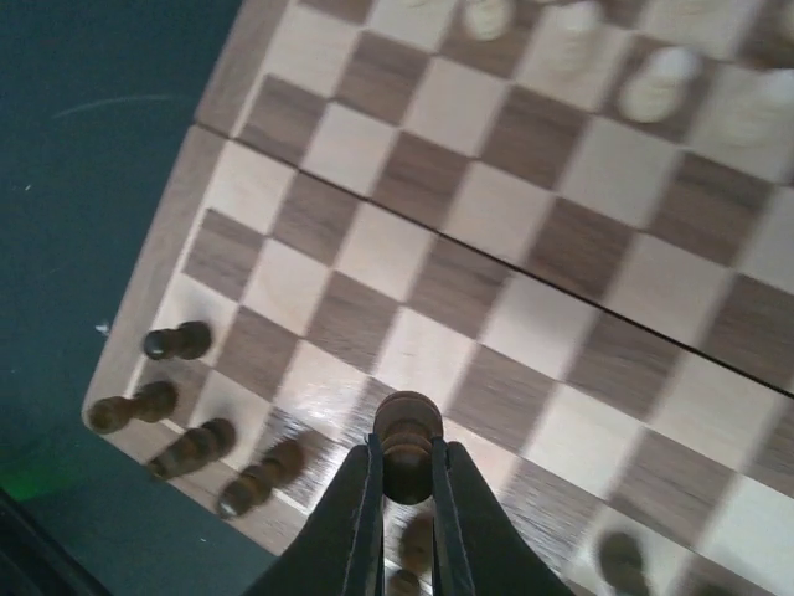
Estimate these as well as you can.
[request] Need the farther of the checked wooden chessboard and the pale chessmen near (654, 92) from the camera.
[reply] the checked wooden chessboard
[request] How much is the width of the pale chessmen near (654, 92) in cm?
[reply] around 2.8 cm
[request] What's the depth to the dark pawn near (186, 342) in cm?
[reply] around 18.9 cm
